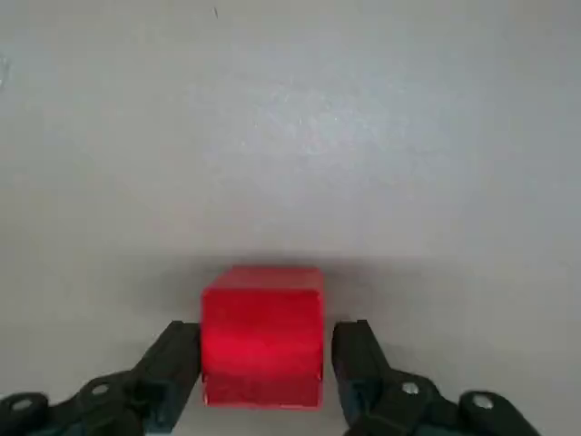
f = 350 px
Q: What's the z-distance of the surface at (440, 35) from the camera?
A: Roughly 17.8 centimeters from the viewpoint.
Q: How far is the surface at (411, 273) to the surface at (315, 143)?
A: Around 8.4 centimeters, point to point.
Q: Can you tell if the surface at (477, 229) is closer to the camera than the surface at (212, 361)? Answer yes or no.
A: no
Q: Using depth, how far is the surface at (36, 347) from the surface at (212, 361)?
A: About 13.0 centimeters apart.
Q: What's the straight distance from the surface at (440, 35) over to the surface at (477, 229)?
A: My estimate is 10.1 centimeters.
